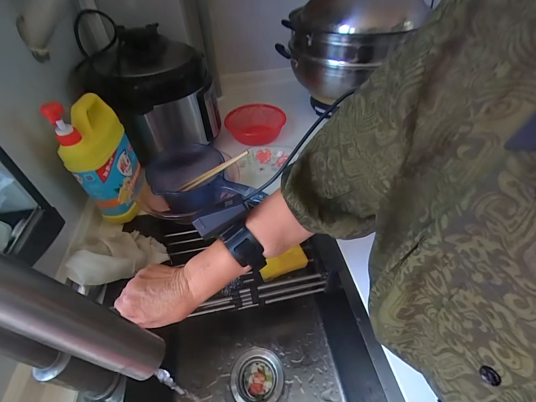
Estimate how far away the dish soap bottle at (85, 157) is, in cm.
52.8
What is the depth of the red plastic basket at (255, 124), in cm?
78.5
